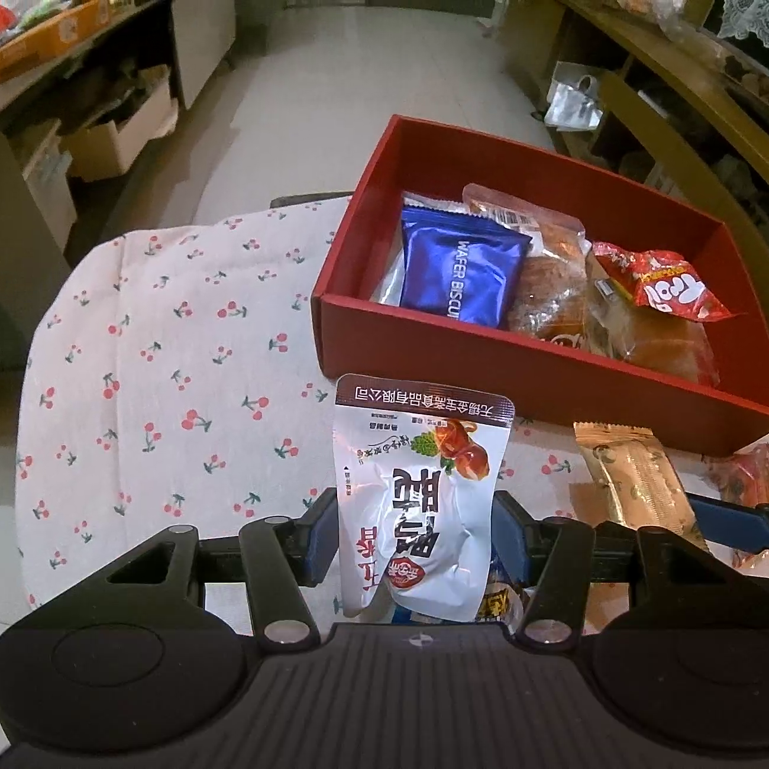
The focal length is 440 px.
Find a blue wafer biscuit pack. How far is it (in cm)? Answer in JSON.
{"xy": [459, 268], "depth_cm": 24.2}
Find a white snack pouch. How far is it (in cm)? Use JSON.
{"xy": [421, 491], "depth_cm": 15.1}
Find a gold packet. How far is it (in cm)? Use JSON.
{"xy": [634, 480], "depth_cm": 17.7}
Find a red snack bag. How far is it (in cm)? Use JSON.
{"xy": [670, 283], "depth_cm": 24.2}
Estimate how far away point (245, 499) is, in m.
0.207
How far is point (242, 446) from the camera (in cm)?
22.0
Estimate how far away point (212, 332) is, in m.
0.247
